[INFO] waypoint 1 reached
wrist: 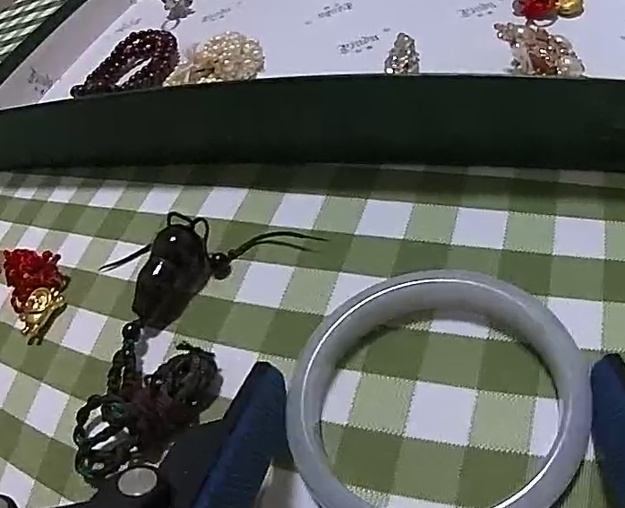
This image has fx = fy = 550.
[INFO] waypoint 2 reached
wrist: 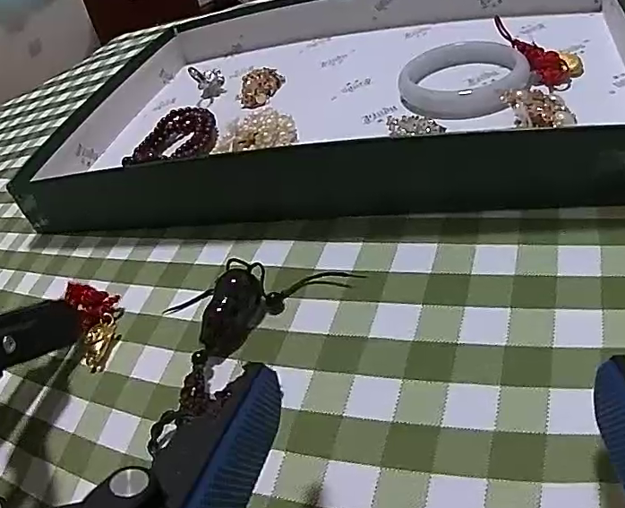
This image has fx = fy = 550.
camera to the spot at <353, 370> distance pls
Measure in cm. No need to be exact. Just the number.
17

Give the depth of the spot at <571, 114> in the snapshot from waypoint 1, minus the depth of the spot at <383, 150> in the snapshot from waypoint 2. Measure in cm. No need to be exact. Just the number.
-5

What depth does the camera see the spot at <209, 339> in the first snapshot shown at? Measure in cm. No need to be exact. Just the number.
15

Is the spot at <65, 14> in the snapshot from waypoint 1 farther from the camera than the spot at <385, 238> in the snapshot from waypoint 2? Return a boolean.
True

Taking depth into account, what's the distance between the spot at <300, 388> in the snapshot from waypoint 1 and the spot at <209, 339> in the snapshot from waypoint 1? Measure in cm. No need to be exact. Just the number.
4

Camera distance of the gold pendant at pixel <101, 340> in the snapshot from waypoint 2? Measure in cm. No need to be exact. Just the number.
20

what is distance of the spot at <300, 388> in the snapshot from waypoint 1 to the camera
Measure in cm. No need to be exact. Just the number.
13

